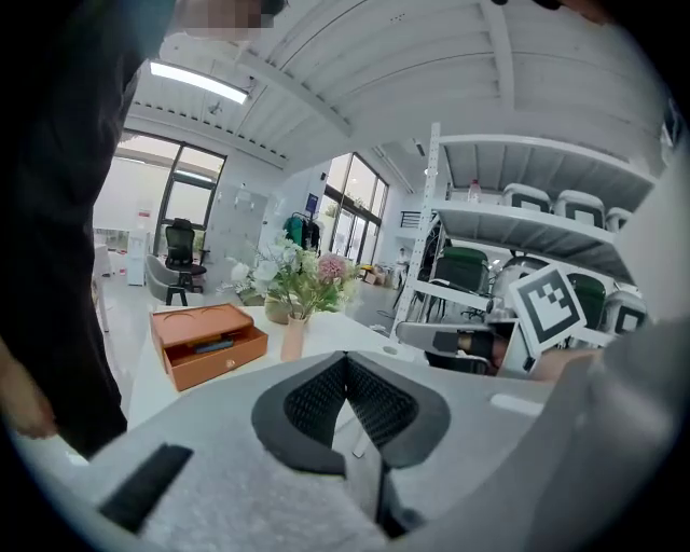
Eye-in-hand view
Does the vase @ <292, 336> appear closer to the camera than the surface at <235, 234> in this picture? yes
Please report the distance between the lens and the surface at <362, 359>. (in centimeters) approximately 9.2 cm
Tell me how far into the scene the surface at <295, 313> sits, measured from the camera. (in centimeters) approximately 38.2 cm
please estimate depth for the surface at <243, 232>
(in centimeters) approximately 265.0 cm
